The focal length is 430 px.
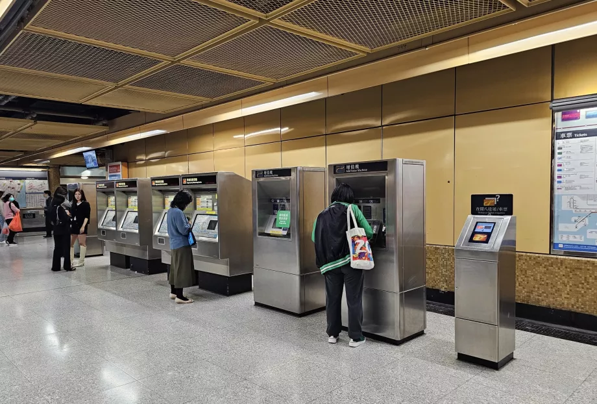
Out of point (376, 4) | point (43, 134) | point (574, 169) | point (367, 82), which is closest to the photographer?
point (376, 4)

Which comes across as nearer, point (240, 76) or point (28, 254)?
point (240, 76)

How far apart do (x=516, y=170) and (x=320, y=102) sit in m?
3.27

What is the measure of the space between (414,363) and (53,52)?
15.4 feet

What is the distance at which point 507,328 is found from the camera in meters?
3.68

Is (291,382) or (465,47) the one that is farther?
(465,47)

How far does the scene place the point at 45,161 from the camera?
51.6ft

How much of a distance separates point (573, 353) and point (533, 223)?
1.42 m

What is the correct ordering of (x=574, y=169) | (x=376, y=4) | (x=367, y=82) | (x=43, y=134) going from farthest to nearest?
(x=43, y=134) → (x=367, y=82) → (x=574, y=169) → (x=376, y=4)

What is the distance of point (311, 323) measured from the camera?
502 centimetres

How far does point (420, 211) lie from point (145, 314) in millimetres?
3650

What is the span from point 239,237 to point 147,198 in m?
2.94

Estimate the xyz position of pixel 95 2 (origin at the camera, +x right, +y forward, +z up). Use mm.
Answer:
(-1550, 3242, 1516)

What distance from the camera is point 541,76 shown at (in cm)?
465

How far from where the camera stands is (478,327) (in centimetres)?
366

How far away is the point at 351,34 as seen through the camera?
414cm

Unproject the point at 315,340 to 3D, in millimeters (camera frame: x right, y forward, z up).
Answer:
(179, 4430, -1436)

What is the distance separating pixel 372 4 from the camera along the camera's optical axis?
341cm

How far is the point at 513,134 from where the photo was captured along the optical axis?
16.0 ft

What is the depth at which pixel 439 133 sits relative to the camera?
551cm

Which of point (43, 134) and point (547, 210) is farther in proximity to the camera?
point (43, 134)

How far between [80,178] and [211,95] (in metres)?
14.0

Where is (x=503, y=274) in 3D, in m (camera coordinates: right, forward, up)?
(1.74, 3.62, -0.61)
